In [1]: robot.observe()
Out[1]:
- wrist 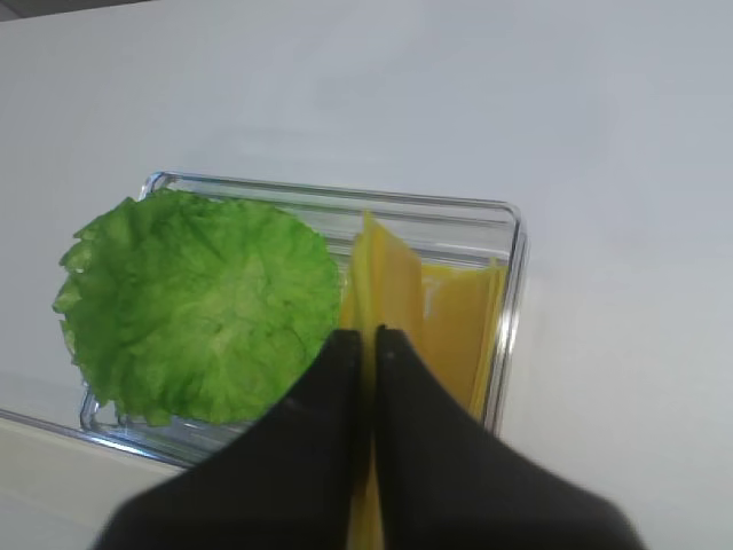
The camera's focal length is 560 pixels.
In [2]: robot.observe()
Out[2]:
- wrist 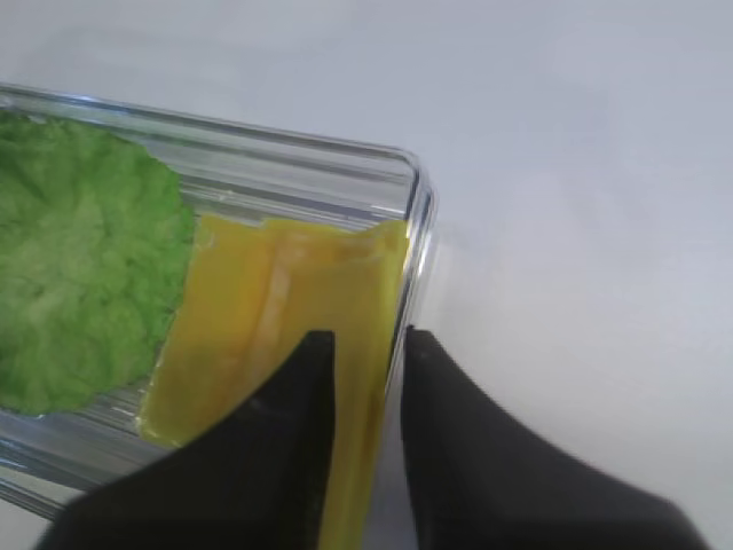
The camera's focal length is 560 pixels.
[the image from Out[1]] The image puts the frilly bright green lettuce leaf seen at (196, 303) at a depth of 11.6 in.
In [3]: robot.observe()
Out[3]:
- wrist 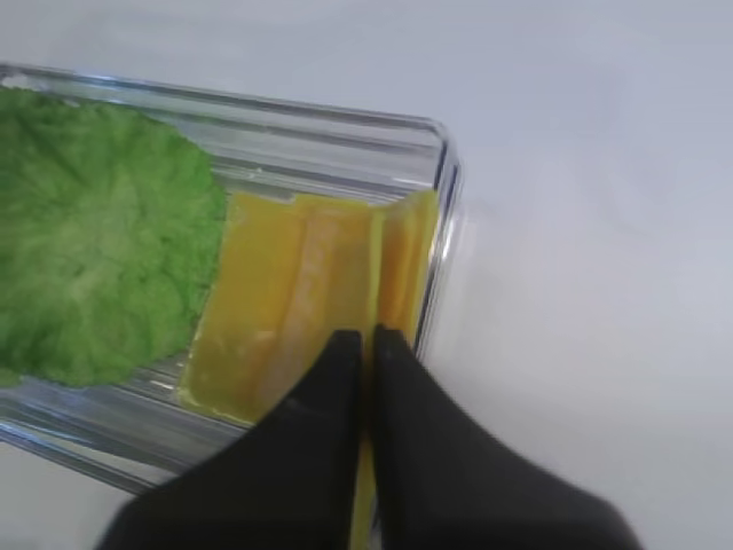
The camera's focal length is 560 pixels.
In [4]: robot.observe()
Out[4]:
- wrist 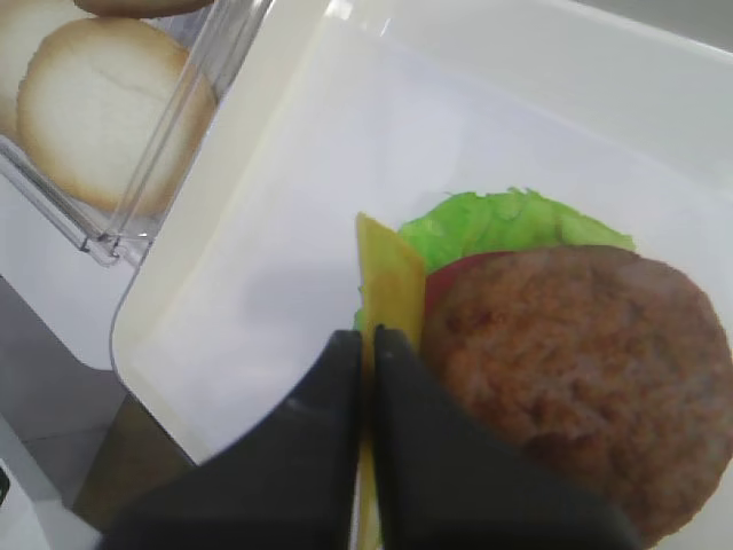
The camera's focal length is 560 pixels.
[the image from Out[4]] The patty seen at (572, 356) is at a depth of 6.3 in.
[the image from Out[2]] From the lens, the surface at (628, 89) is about 8.7 in away.
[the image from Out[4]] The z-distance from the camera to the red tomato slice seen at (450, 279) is 7.3 in.
